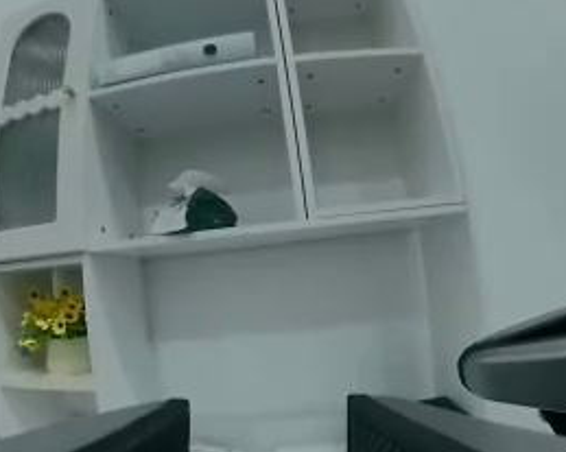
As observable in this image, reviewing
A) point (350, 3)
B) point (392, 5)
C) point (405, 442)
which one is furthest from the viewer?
point (350, 3)

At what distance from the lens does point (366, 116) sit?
829 millimetres

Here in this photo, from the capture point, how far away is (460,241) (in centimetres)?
58.4

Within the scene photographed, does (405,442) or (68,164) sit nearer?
(405,442)

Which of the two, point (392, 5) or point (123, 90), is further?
point (392, 5)

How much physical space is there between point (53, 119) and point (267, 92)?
45.7 centimetres

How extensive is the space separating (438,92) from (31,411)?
1105mm

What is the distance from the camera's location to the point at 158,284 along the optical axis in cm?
77.8

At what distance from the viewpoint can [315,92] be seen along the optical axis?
2.356 feet

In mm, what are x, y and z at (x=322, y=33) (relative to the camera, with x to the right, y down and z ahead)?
(113, -541, 859)

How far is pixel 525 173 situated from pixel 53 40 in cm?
124.3

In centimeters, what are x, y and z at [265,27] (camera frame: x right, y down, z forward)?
(-4.4, -55.4, 84.3)

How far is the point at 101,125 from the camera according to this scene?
0.64 m

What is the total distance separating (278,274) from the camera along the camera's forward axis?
77.7 cm

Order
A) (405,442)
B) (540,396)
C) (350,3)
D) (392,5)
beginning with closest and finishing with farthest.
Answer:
(405,442), (540,396), (392,5), (350,3)

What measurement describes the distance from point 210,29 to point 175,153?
0.38 meters

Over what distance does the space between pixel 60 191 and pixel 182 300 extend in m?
0.38

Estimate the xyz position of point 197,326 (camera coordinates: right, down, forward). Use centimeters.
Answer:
(-20.6, 24.4, 76.2)

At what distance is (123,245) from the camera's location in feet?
1.82

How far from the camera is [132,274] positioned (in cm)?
71.6

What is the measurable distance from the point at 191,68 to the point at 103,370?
603 mm

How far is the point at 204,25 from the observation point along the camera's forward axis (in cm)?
82.8

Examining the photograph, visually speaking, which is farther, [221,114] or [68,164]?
[221,114]
